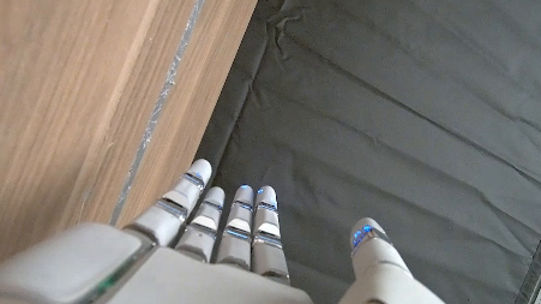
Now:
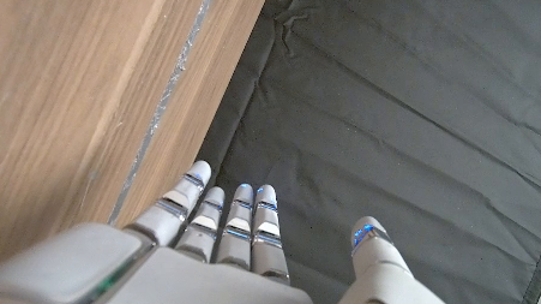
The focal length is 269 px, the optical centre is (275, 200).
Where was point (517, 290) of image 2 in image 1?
[514, 283]
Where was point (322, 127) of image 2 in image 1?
[316, 128]
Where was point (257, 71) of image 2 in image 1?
[250, 74]
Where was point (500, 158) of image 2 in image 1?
[496, 152]
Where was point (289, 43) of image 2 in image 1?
[282, 45]
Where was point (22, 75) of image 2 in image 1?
[10, 113]
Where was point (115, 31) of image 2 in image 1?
[100, 59]
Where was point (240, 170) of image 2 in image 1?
[236, 171]
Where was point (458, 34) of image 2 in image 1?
[452, 29]
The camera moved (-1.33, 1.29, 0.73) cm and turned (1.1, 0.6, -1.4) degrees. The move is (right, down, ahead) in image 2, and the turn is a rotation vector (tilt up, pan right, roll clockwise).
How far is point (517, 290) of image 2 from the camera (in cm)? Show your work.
Same point in image 1: (514, 283)
Lens distortion: small, but non-square pixels can throw off triangulation
Depth by eye ≈ 63.1 cm
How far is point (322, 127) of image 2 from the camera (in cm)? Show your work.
Same point in image 1: (316, 128)
Lens distortion: small, but non-square pixels can throw off triangulation
Depth by eye ≈ 55.6 cm
